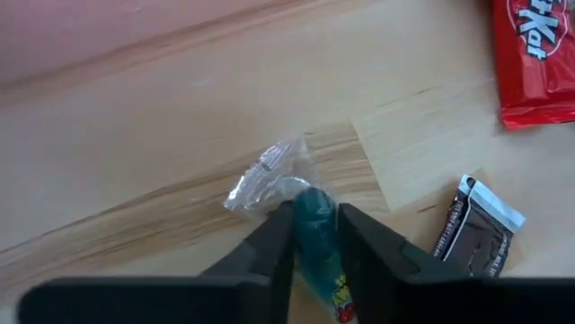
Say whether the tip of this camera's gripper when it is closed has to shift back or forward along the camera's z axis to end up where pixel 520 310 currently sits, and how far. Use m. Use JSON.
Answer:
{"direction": "back", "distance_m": 0.074}

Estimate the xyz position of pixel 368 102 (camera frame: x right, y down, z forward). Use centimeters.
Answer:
(3.3, -2.6, 12.3)

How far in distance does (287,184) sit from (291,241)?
0.099 feet

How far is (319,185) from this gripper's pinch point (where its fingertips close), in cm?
1.2

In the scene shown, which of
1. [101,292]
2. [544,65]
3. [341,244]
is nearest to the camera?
[101,292]

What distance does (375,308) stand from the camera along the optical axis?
0.07 metres

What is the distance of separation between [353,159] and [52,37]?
0.404 ft

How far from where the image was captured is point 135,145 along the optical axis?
0.11m

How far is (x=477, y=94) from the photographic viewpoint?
0.13 m

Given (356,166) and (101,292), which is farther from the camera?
(356,166)

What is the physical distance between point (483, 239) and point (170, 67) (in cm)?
14.2

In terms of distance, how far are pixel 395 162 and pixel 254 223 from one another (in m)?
0.06

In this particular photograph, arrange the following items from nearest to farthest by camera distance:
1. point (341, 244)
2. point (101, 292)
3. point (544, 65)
point (101, 292) → point (341, 244) → point (544, 65)

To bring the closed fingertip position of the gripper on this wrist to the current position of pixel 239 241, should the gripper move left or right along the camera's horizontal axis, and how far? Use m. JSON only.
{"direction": "left", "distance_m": 0.029}

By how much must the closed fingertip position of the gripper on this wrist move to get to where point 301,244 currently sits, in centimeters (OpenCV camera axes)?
(-0.6, 0.9, -0.8)

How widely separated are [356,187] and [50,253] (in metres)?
0.11

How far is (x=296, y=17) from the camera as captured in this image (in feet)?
0.40

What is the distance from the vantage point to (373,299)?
72mm

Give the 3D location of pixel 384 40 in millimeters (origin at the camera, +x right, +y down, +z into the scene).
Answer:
(42, -55, 128)

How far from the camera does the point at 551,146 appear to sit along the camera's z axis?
0.13 meters

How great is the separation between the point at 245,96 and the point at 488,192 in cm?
10.7

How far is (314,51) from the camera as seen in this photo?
0.401 feet

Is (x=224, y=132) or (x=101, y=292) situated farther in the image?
(x=224, y=132)

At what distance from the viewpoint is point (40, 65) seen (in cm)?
10.5

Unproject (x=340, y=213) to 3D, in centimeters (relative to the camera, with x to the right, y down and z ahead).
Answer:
(1.7, 1.7, 10.0)

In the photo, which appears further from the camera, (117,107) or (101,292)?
(117,107)

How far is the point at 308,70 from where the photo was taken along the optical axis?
121 mm
